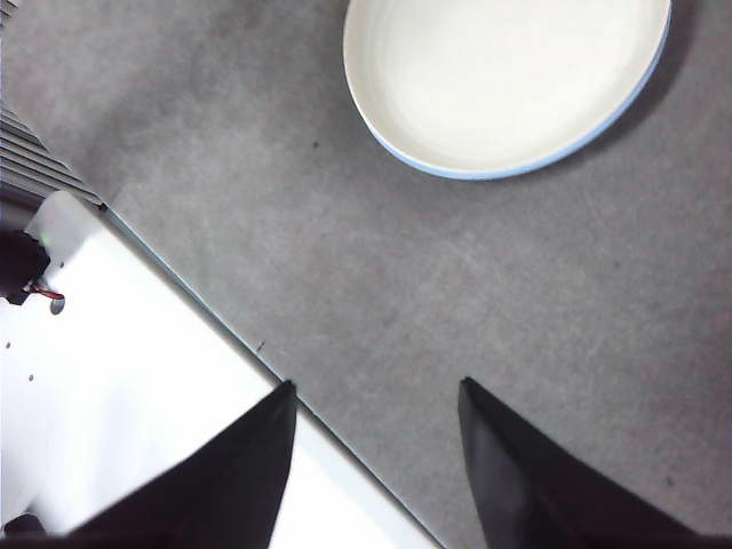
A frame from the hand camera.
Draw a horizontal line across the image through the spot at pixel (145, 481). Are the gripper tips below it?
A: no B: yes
A
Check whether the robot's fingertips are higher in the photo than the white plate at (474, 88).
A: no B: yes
A
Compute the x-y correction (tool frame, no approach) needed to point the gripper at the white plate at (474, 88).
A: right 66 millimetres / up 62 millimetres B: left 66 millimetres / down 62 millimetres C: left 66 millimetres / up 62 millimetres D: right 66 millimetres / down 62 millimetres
A
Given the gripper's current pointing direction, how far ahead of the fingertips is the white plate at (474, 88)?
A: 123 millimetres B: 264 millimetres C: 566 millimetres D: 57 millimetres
B
